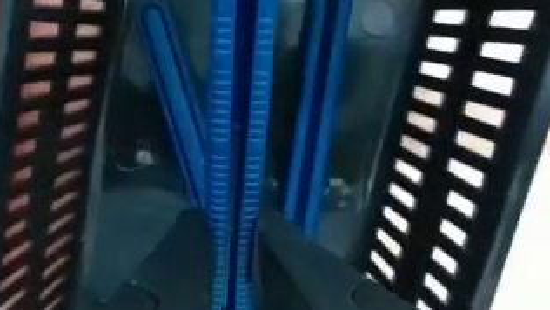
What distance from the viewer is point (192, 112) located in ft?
0.518

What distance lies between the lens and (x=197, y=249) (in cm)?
8.4

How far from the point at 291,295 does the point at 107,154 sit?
0.106 m

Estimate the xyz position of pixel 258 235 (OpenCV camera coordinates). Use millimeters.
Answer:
(-3, 13, 94)

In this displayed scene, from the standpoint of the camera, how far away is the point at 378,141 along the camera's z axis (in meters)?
0.169

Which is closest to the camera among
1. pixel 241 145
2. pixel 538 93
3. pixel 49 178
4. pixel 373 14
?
pixel 241 145

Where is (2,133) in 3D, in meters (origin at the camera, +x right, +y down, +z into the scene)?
(-0.058, -0.005, 0.114)

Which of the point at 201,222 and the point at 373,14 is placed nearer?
the point at 201,222

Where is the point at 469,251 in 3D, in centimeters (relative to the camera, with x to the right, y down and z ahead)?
(4.1, 2.1, 13.2)

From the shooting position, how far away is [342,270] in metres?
0.081

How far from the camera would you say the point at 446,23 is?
0.152m

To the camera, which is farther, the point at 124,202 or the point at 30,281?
the point at 124,202

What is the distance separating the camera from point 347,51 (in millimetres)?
163

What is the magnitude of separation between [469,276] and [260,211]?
0.054m

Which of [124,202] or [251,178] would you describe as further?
[124,202]

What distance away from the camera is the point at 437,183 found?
147mm

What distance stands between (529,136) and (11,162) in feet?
0.356

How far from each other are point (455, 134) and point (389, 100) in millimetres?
28

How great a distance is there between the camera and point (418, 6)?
0.160 meters

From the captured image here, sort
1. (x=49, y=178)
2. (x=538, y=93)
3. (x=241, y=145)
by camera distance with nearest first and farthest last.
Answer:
(x=241, y=145), (x=538, y=93), (x=49, y=178)

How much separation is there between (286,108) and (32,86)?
0.232ft

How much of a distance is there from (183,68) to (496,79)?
7.8 cm

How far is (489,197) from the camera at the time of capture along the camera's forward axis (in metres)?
0.128
